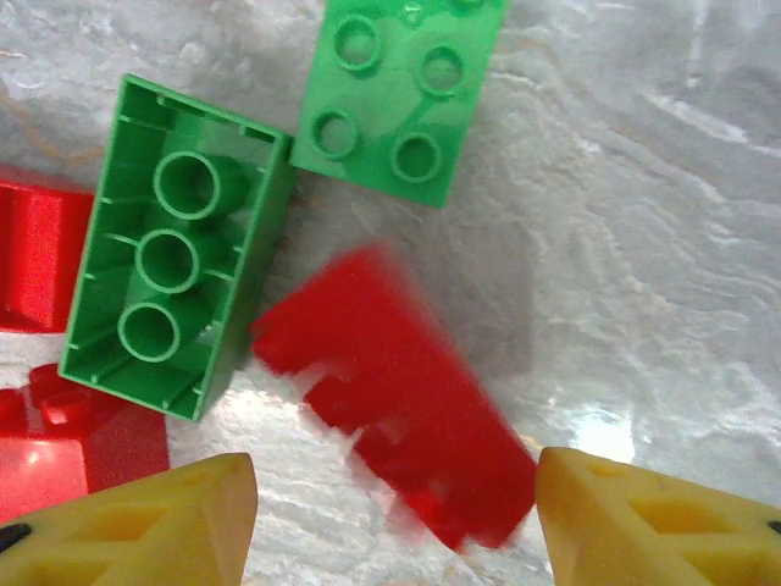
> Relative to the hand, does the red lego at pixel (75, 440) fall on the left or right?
left
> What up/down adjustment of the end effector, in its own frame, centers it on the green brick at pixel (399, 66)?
up 7.2 cm
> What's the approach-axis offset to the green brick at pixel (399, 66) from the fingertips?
2.8 cm
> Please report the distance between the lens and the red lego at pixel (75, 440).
9.4 cm
